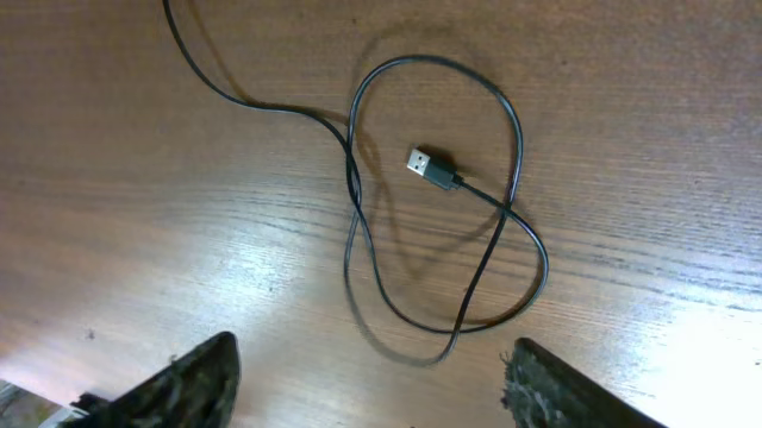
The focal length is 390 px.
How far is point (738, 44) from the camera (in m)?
0.158
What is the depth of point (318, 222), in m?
0.276
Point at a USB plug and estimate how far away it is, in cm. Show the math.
Pixel: (430, 167)
Edges: (409, 158), (459, 183)
Size in pixels = √((459 - 409)² + (183 - 158)²) = 56 px
Real size ≈ 3.3 cm
Distance = focal length × real size / size in pixels = 390 × 3.3 / 56 = 23.0 cm
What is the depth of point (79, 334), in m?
0.498
